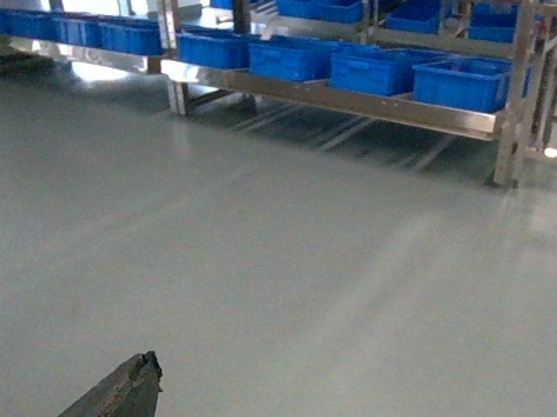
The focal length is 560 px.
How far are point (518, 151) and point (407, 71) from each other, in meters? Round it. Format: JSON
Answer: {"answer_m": 0.6}
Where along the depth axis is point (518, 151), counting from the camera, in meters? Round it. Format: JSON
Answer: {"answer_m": 2.4}
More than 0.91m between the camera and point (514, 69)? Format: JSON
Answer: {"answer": true}
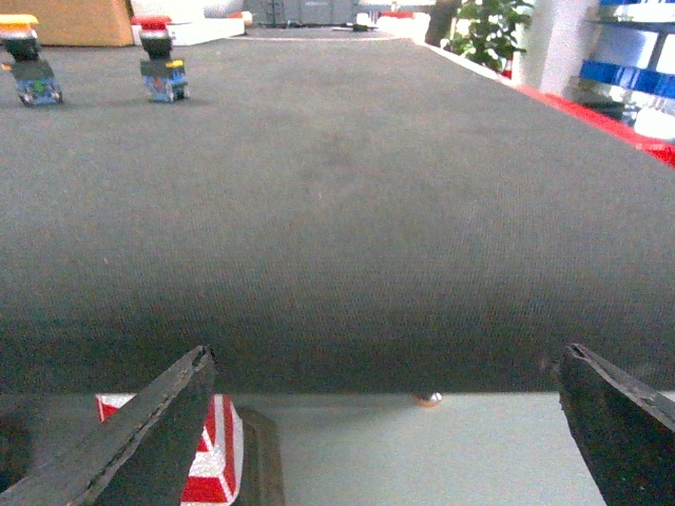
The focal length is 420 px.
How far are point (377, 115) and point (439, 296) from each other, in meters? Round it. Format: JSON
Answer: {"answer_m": 0.3}
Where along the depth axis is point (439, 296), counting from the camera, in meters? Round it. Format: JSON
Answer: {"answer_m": 0.2}
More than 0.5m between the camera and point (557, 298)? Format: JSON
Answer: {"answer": false}
